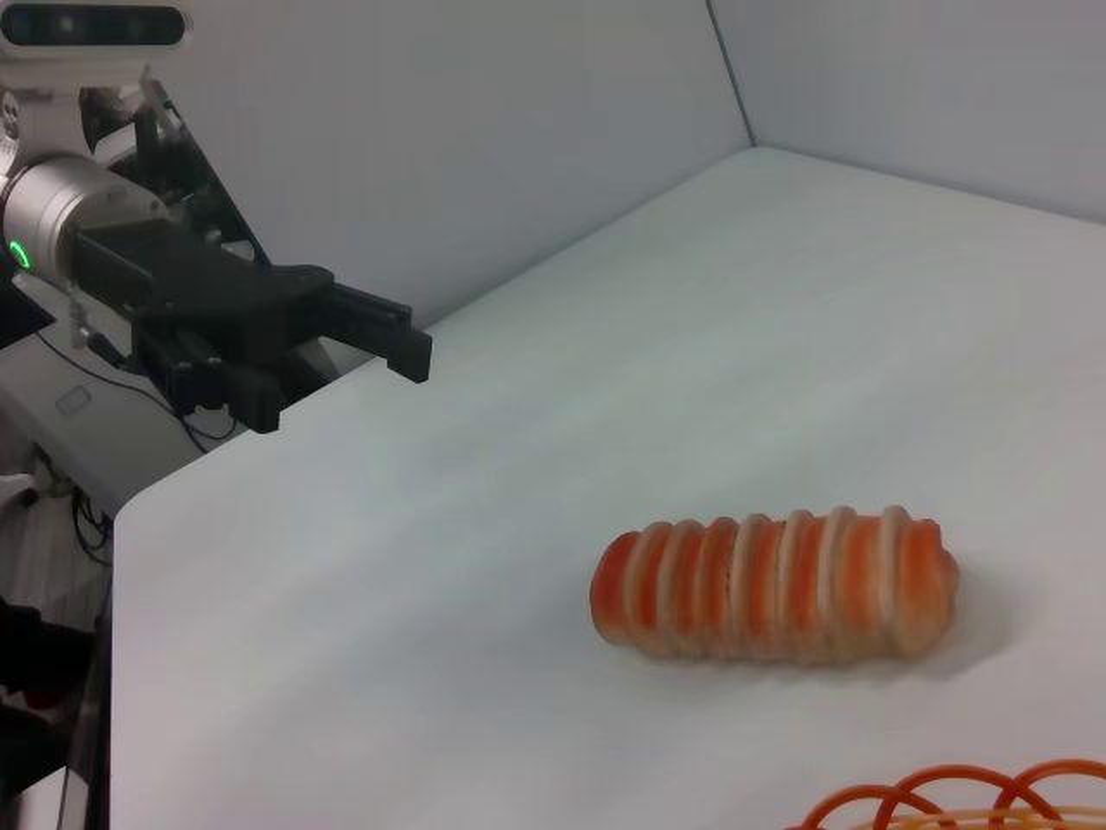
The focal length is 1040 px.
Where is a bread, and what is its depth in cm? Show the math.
Position in the image: (773, 583)
Edges: (591, 587), (958, 587)
Span in pixels = 958 − 591 = 367 px
True span ≈ 14.5 cm
Distance from the camera = focal length × true span ÷ span in pixels = 1040 × 14.5 ÷ 367 = 41.1 cm
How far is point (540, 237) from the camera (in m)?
0.862
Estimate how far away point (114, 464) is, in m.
1.604
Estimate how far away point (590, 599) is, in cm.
45.4
